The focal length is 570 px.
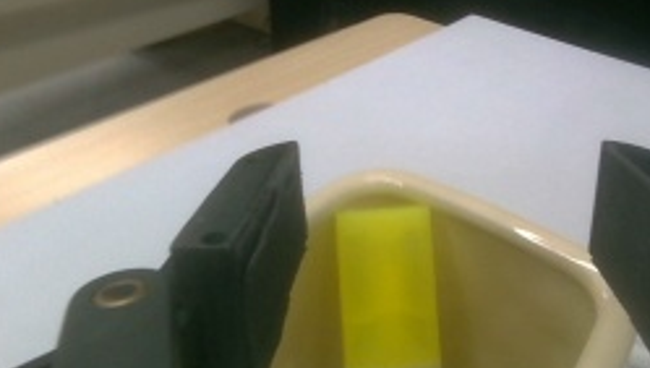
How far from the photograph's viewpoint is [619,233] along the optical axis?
0.09 m

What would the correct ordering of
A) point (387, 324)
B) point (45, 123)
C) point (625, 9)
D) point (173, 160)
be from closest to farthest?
point (387, 324) < point (173, 160) < point (625, 9) < point (45, 123)

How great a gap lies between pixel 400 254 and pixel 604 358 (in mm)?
52

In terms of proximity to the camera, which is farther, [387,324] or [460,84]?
[460,84]

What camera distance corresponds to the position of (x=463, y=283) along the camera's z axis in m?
0.15

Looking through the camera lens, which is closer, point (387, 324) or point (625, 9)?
point (387, 324)

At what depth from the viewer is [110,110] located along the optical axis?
5.723ft

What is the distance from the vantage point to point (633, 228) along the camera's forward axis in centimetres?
8.2

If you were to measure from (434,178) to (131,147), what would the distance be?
0.21 metres

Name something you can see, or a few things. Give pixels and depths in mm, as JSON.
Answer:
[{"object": "cup", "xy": [570, 293], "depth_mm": 126}, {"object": "marker", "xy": [387, 293], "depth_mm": 140}]

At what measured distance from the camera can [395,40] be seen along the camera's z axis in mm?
543

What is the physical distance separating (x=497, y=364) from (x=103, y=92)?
1.85m

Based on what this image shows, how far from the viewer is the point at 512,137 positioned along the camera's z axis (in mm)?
361

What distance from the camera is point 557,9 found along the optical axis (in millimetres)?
783

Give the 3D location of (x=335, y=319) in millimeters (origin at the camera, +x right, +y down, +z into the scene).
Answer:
(4, 38, 162)

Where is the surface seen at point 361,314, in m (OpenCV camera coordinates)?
(0.009, 0.032, 0.140)

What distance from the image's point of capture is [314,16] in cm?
147.6

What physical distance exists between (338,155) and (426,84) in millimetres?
114
